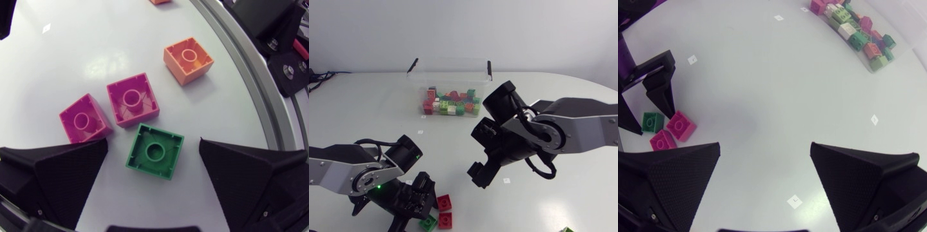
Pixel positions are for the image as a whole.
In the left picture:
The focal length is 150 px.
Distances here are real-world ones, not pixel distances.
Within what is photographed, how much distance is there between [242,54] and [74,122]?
0.17 meters

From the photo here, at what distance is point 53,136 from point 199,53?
0.16 metres

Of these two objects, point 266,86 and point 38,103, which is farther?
point 38,103

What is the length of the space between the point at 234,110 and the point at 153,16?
144 mm

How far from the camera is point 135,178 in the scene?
11.2 centimetres

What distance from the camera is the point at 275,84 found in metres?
0.09

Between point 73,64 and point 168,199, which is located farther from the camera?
point 73,64

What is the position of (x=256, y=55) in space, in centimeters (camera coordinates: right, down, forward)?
(9.2, -5.2, 10.0)

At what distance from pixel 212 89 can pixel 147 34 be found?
3.61 inches

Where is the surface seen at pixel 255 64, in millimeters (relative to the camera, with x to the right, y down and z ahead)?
(94, -45, 106)

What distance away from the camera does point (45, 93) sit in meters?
0.13

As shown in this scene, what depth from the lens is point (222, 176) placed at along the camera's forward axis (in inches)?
2.87

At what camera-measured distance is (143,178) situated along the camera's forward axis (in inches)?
4.40

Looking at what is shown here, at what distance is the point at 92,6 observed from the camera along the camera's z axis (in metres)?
0.16

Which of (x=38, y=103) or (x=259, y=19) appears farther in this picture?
(x=38, y=103)

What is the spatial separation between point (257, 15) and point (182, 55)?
8.1 centimetres

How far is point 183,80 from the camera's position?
0.12 m

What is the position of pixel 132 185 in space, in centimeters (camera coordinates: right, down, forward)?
(-1.8, 5.7, 11.0)

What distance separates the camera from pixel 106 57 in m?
0.14

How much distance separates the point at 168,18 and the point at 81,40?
0.11 metres

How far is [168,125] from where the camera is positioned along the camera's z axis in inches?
4.78
